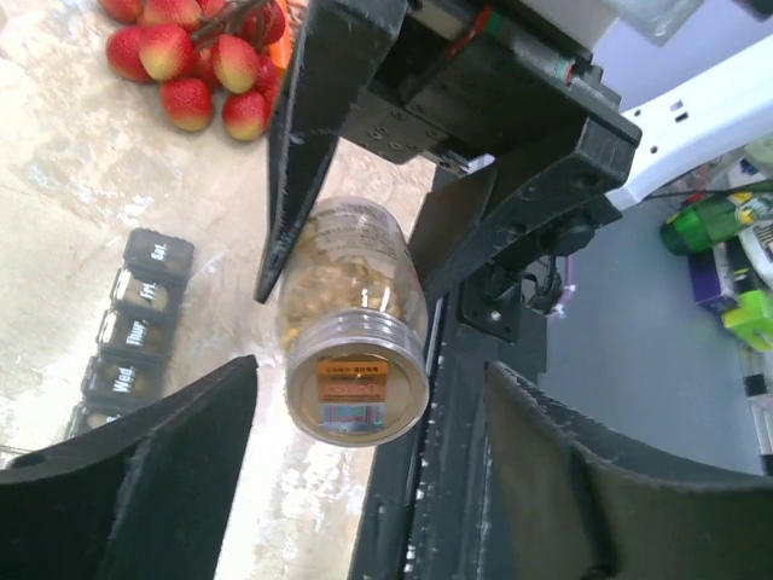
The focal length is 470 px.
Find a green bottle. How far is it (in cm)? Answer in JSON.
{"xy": [715, 218], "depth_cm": 66.3}
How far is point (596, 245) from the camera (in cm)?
61.1
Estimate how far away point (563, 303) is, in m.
0.529
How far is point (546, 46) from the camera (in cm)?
12.5
